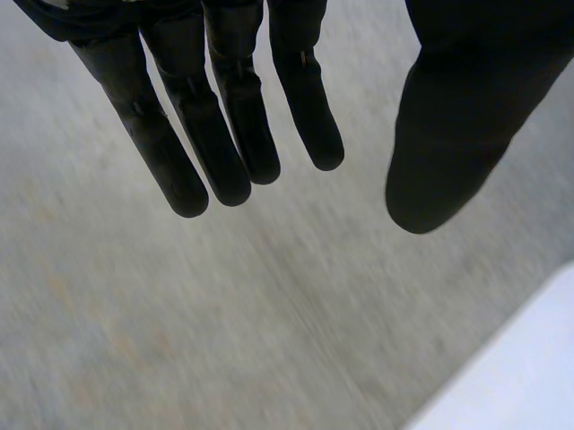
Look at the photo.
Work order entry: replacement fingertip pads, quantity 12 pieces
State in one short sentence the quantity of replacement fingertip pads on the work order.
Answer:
The work order lists 12 pieces.
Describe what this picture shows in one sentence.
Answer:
A black robotic hand with its fingers pointing down hangs over a blurry grey surface, with a plain white shape in the lower right corner.
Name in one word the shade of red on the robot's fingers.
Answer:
Black
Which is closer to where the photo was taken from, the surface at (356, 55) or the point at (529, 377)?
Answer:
point at (529, 377)
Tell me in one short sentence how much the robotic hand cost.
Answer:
I can't tell its price from the photo.
